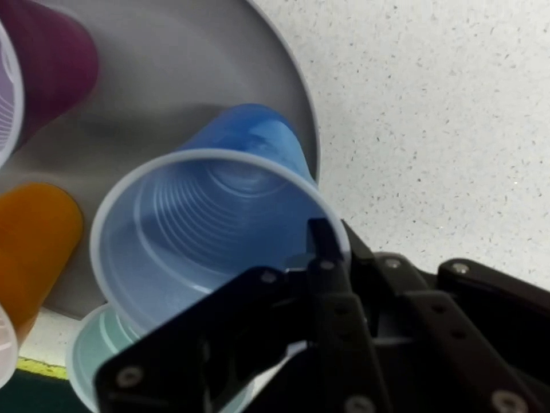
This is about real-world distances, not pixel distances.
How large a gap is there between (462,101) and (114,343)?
0.26 meters

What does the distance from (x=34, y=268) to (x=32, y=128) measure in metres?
0.09

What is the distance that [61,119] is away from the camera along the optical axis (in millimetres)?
271

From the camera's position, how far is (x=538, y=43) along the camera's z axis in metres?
0.26

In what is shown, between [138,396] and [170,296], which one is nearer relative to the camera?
[138,396]

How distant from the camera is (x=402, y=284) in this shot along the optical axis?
11.7 cm

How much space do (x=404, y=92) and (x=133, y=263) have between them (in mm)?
199

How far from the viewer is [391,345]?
97 mm

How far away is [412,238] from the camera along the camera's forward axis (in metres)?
0.31

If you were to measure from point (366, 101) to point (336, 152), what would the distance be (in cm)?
3.8

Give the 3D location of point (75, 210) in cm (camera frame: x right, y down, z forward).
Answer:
(-14.1, 0.3, 29.0)

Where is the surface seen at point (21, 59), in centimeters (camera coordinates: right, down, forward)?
(-9.1, -5.3, 14.6)

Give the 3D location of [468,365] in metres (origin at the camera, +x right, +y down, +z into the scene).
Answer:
(0.036, 0.029, 0.079)

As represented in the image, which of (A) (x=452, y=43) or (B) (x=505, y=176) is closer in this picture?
(A) (x=452, y=43)

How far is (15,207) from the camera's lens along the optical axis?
0.798ft

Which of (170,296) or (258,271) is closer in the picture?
(258,271)

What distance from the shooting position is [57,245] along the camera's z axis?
256 millimetres

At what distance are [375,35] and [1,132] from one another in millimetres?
215

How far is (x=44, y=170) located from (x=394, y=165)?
0.24 meters

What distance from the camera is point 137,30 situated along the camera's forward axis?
25.2cm

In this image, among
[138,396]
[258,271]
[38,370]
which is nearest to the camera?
[138,396]

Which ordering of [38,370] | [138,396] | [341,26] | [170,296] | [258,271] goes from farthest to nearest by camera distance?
[38,370] → [341,26] → [170,296] → [258,271] → [138,396]

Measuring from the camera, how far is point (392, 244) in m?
0.32
